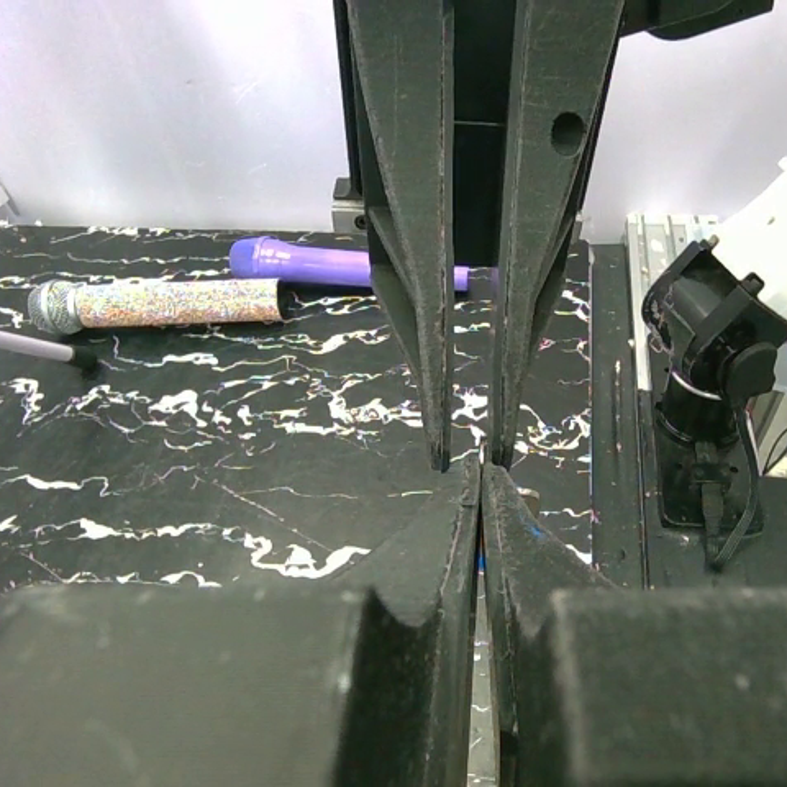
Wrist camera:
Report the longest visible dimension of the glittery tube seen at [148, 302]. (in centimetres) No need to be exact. 19
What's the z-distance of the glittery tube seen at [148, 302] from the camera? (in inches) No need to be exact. 23
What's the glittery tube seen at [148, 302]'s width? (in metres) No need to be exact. 0.04
